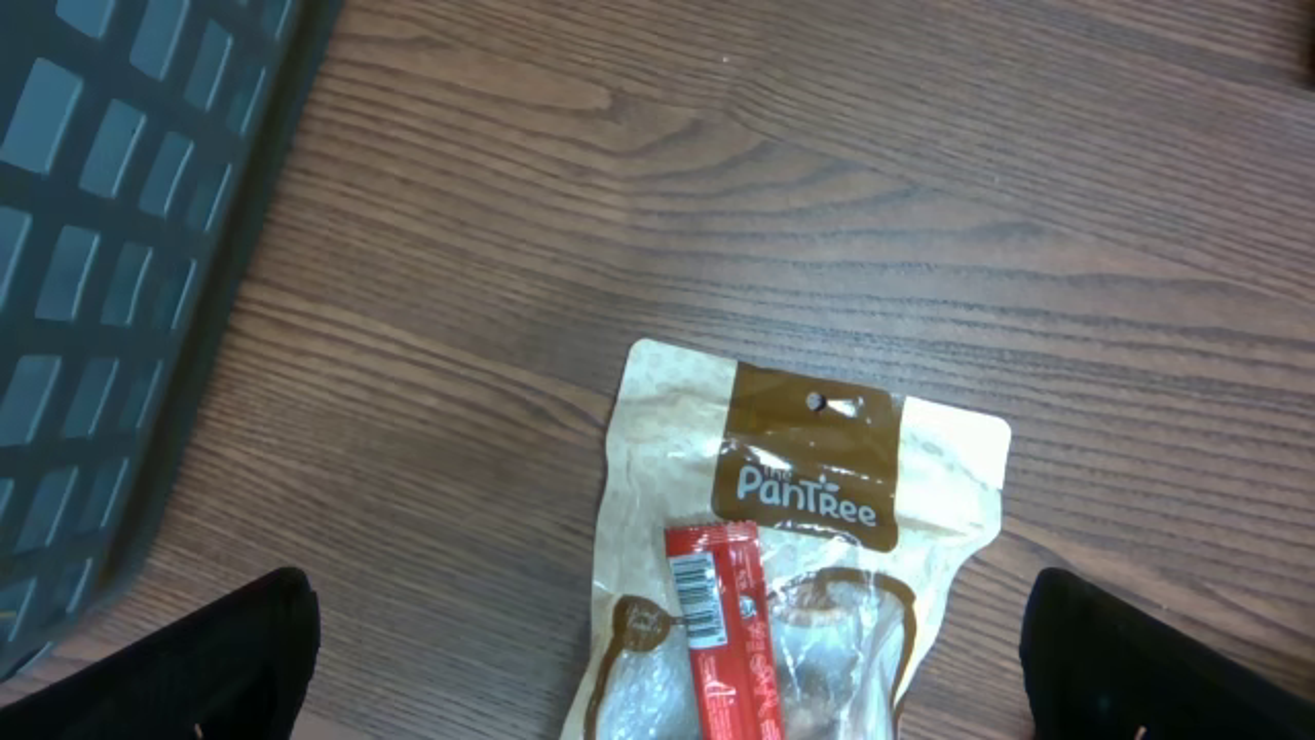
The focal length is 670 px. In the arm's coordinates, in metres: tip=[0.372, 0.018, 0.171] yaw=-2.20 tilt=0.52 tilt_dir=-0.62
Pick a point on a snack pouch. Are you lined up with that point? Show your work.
Snack pouch: at (859, 469)
Spot straight below the gripper: (660, 488)
Offset right in the picture ≈ 0.077 m
Offset up in the picture ≈ 0.008 m
Picture right, in the arm's axes = (cos(yaw), sin(yaw)) = (cos(-2.20), sin(-2.20)) = (-0.589, -0.808)
Picture up, in the arm's axes = (-sin(yaw), cos(yaw)) = (0.808, -0.589)
Move = offset right × picture right + offset up × picture up = 0.077 × (-0.589, -0.808) + 0.008 × (0.808, -0.589) = (-0.039, -0.067) m
Target = tip + move = (0.372, 0.018) + (-0.039, -0.067) = (0.333, -0.049) m
Length of the move = √((-0.039)² + (-0.067)²) = 0.078 m
Lined up (within 0.02 m)? 0.078 ≥ 0.02, so no
